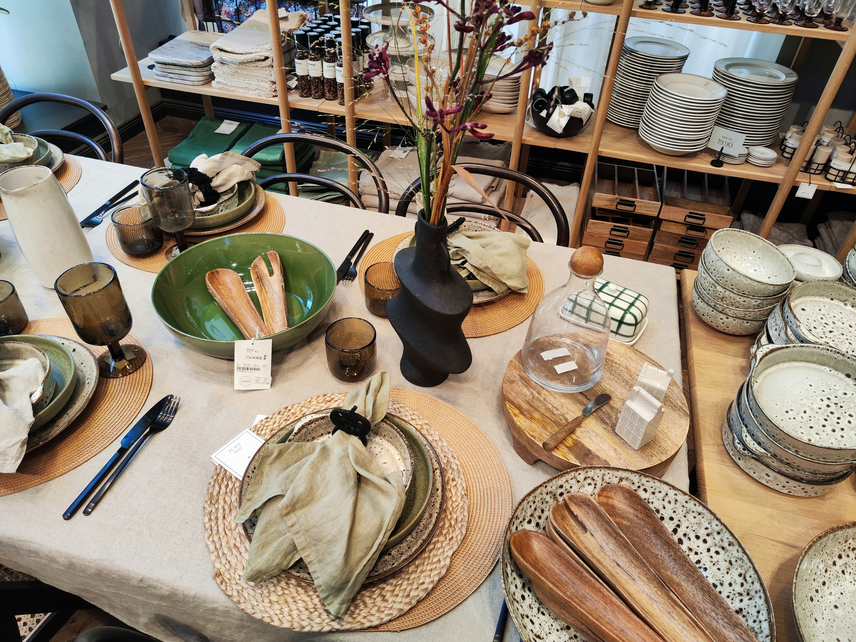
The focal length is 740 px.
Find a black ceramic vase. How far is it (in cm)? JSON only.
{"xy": [431, 309], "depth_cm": 104.1}
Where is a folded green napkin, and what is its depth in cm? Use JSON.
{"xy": [324, 506], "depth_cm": 89.1}
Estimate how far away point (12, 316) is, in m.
1.216
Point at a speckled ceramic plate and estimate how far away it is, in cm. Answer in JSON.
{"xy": [412, 511], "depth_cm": 94.0}
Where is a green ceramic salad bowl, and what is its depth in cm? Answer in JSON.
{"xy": [239, 256], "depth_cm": 136.8}
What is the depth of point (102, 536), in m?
0.965
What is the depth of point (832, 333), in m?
1.247
